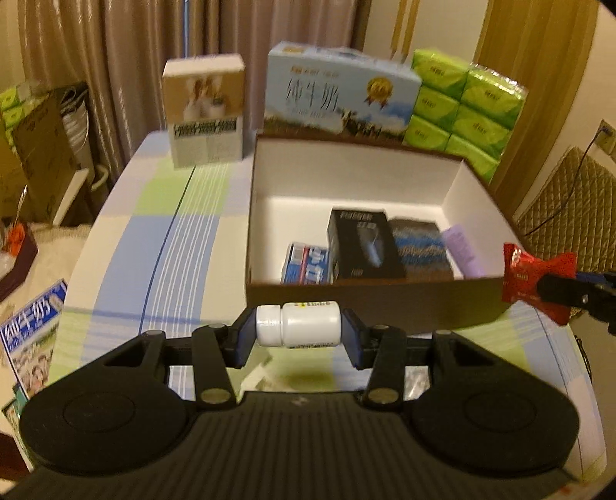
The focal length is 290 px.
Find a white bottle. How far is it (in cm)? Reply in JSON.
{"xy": [296, 323], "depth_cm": 13.1}
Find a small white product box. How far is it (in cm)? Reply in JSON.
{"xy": [204, 87], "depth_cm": 38.5}
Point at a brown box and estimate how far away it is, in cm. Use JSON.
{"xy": [304, 177], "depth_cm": 42.7}
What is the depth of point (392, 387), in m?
0.064
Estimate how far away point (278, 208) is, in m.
0.439
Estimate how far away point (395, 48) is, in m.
0.815
